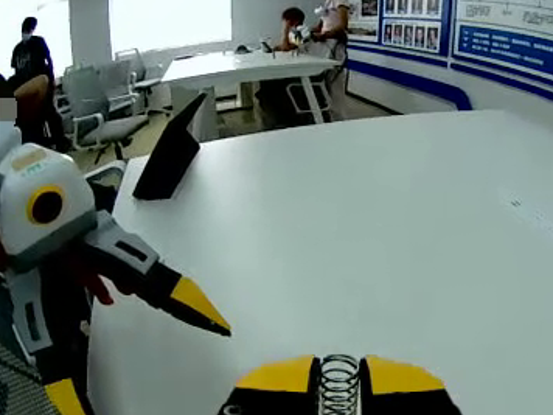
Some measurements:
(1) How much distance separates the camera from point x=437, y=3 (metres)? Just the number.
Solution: 2.303
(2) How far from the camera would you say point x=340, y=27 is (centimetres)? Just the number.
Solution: 220.6
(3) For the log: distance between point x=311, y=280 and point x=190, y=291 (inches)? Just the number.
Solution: 5.9
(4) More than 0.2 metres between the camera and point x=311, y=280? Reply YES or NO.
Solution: YES.
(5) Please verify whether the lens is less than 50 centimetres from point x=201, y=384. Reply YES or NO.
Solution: YES.
